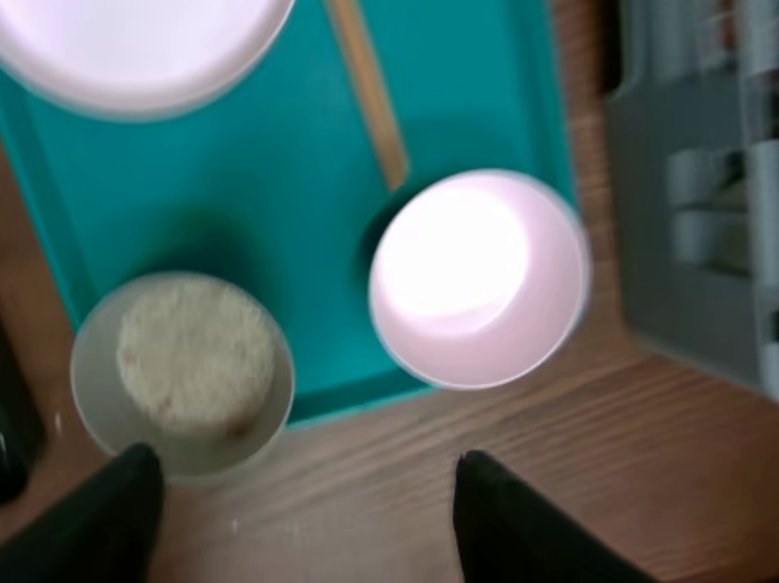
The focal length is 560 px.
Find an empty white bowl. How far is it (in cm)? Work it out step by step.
Position in the image: (477, 278)
Endpoints: (480, 170), (480, 388)
Apparent size = 388 - 170 = 218 px
Actual size ≈ 12.1 cm
Distance = focal length × actual size / apparent size = 560 × 12.1 / 218 = 31.1 cm
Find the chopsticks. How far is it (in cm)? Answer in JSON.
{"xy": [359, 78], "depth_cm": 30.8}
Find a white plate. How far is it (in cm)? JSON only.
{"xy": [131, 28], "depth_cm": 30.0}
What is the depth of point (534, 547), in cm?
6.4
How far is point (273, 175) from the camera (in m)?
0.324
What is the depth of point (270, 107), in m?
0.315
